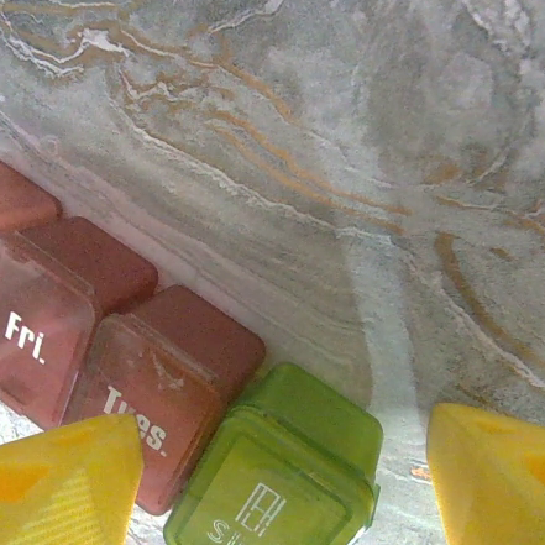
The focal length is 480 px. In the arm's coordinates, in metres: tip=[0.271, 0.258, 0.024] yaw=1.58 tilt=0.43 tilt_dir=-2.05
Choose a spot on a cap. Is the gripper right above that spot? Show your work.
Cap: at (168, 362)
Where the gripper would land: (283, 431)
Error right in the image: about -0.018 m
Error up in the image: about 0.017 m
Image right, in the arm's axes = (cos(yaw), sin(yaw)) = (cos(1.58), sin(1.58)) = (-0.009, 1.000)
Image up, in the arm's axes = (-sin(yaw), cos(yaw)) = (-1.000, -0.009)
Move = error right * image right + error up * image up = -0.018 * (-0.009, 1.000) + 0.017 * (-1.000, -0.009) = (-0.017, -0.018) m
Goal = tip + move = (0.271, 0.258) + (-0.017, -0.018) = (0.254, 0.240) m
Distance to move = sqrt((-0.017)^2 + (-0.018)^2) = 0.025 m
Lined up (within 0.02 m)? 0.025 >= 0.02, so no
